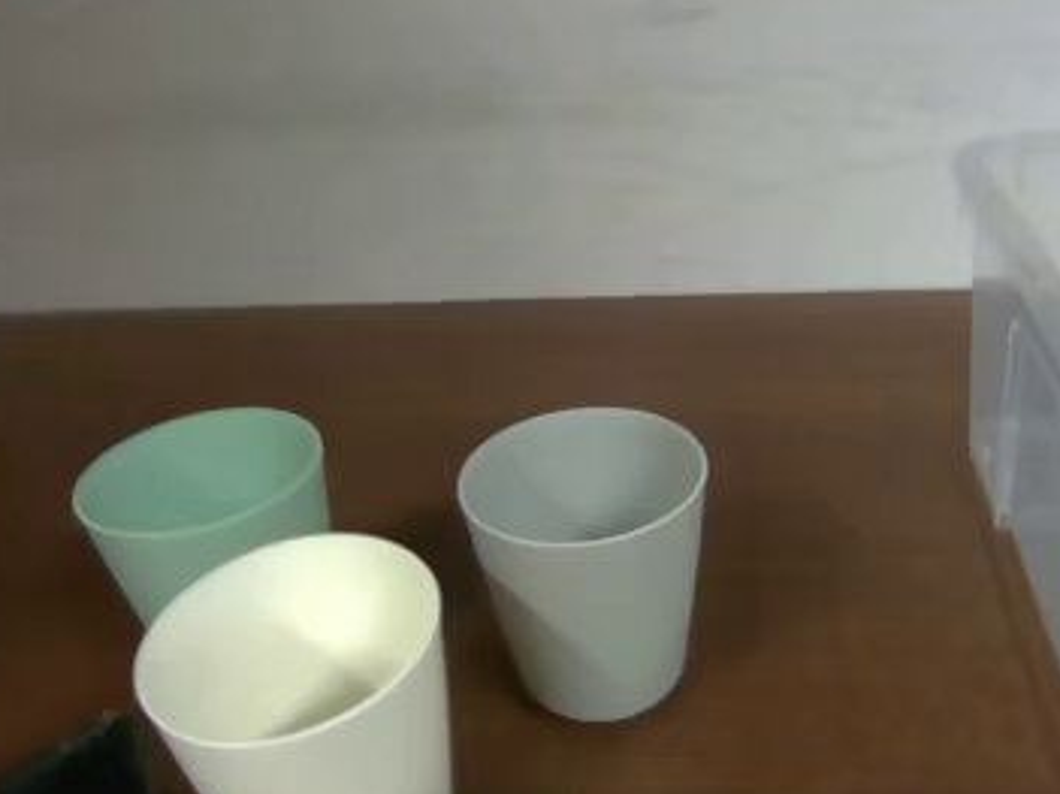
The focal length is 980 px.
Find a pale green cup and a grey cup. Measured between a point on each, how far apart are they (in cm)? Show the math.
Pale green cup: at (200, 487), depth: about 35.6 cm
Grey cup: at (584, 484), depth: about 34.5 cm
Gap across the image: about 14.0 cm
Depth gap = 35.6 - 34.5 = 1.1 cm
Distance = sqrt(gap across the image^2 + depth gap^2) = sqrt(14.0^2 + 1.1^2) = 14.0 cm
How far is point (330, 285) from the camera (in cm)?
65.0
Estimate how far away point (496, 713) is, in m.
0.33
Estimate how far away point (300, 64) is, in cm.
57.8
